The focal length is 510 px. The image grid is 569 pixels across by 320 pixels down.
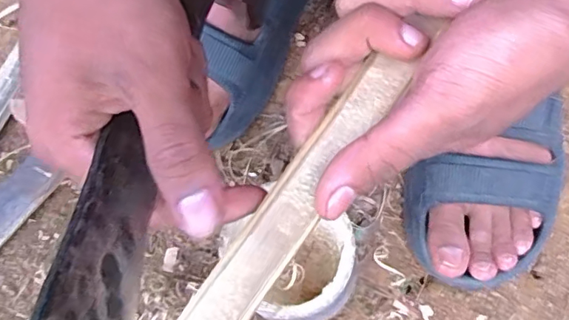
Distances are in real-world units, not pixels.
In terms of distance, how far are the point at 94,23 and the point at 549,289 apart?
1.239 ft

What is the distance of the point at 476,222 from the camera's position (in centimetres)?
37.4

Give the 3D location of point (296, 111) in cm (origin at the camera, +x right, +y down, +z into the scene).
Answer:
(0.5, -1.9, 20.1)

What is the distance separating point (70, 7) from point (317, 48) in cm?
8.8

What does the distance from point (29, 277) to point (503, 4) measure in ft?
1.301

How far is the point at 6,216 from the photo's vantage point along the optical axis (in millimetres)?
426

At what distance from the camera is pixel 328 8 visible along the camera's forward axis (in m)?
0.457

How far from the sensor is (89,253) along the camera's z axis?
174 millimetres

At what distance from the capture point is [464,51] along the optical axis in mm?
166

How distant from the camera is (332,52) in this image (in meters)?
0.198

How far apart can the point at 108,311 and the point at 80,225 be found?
0.029m

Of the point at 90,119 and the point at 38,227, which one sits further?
the point at 38,227

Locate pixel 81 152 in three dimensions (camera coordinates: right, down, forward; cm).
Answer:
(-7.3, -0.3, 19.5)

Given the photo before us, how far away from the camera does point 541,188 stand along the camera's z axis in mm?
361

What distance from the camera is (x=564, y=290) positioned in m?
0.388

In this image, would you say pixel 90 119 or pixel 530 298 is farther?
pixel 530 298

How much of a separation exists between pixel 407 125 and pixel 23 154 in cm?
38.6

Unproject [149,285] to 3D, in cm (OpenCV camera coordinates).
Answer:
(-10.1, 9.6, 41.0)

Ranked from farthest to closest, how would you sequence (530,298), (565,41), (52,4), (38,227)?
1. (38,227)
2. (530,298)
3. (52,4)
4. (565,41)

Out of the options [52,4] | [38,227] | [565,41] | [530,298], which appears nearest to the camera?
[565,41]

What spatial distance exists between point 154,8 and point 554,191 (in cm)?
31.8

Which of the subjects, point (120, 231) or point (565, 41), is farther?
point (120, 231)

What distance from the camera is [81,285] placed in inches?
6.58
